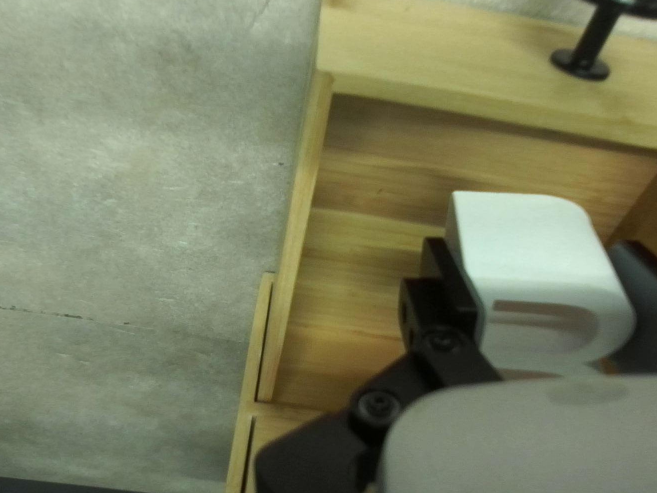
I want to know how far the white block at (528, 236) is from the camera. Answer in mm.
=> 167 mm
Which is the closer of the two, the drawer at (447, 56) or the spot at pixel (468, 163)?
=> the drawer at (447, 56)
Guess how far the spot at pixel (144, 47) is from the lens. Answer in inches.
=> 8.0 in
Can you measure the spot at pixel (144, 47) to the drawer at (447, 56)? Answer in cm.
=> 11.9 cm
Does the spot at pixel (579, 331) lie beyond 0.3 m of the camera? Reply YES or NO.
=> NO
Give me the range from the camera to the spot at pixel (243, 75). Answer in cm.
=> 21.0 cm
